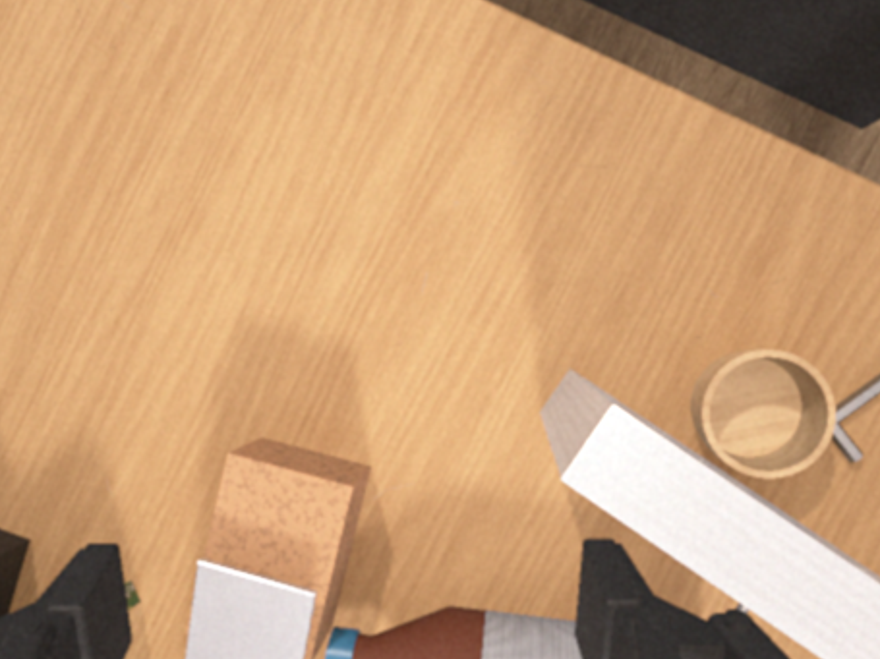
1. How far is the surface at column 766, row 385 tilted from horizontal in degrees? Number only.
0
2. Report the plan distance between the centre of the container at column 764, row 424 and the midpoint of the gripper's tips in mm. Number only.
157
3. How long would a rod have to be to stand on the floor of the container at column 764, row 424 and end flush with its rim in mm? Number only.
30
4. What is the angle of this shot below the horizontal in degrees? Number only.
85
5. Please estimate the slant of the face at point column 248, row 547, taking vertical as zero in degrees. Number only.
90
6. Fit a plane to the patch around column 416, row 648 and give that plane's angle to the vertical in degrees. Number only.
38
